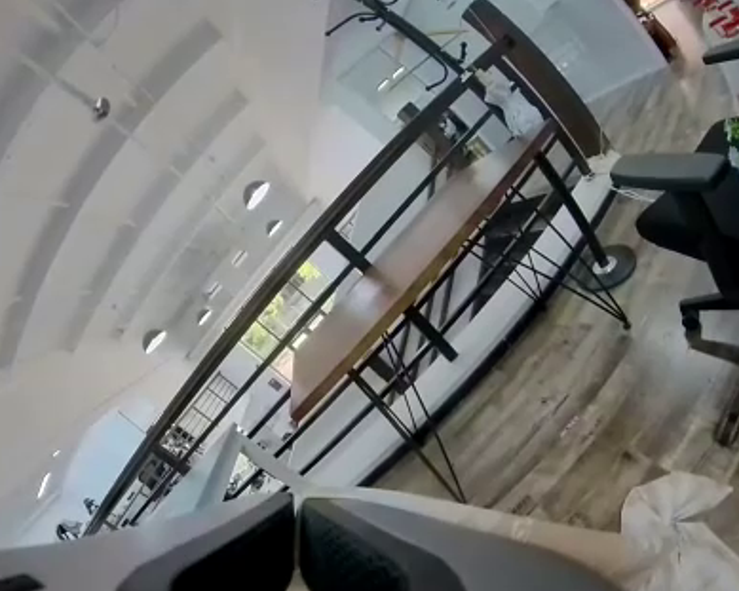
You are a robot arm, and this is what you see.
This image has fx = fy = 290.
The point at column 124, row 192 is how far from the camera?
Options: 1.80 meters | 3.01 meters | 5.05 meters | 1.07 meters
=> 3.01 meters
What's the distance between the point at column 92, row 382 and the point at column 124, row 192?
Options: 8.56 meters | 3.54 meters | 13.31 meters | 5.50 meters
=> 3.54 meters
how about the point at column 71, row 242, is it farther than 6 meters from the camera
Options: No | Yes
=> No
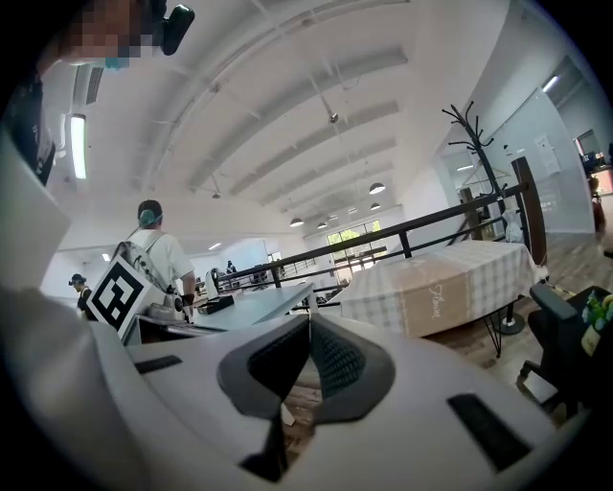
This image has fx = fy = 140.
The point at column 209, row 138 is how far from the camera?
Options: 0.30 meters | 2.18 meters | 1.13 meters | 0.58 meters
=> 2.18 meters
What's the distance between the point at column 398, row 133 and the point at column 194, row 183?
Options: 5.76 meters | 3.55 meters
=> 5.76 meters
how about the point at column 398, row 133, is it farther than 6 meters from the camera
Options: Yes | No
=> No
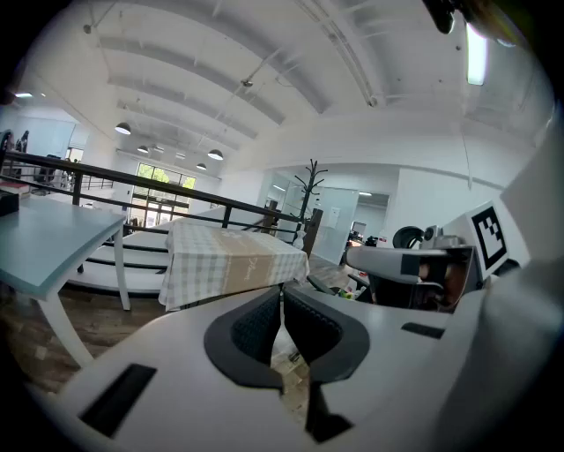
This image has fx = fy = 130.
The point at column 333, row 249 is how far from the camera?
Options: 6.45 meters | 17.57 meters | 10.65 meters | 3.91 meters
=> 3.91 meters
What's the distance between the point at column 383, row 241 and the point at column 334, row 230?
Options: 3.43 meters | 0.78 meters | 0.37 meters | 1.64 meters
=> 1.64 meters
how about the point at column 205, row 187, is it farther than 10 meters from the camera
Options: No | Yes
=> No
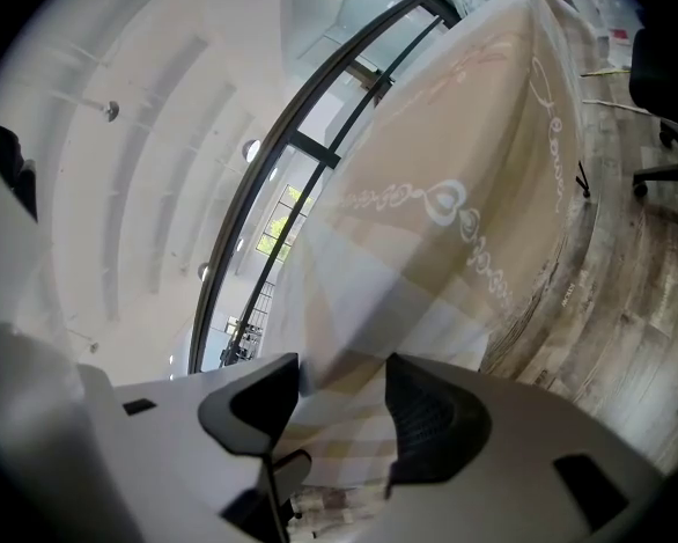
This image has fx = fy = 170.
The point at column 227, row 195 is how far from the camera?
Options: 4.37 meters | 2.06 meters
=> 4.37 meters
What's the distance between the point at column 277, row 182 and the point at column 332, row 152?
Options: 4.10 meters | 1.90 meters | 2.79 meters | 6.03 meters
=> 6.03 meters
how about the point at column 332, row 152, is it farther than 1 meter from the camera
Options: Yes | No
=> No
